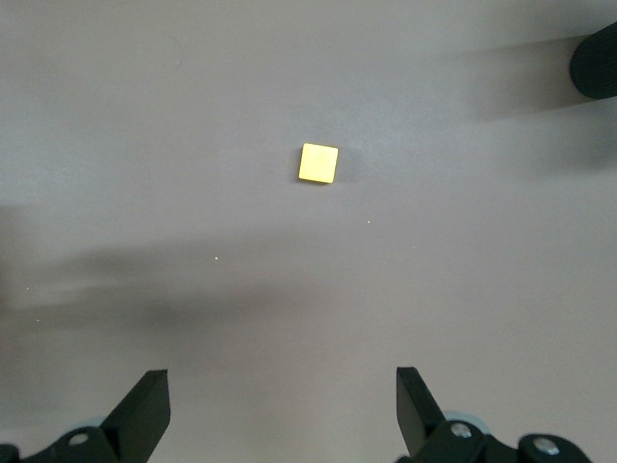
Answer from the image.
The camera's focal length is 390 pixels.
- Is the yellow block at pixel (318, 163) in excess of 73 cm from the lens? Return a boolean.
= False
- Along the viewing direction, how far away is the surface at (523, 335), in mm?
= 627
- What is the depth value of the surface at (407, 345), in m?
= 0.630
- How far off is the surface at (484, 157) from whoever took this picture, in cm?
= 58.8
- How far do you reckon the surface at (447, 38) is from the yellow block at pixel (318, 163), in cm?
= 26.8
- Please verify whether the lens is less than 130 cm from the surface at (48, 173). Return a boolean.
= True
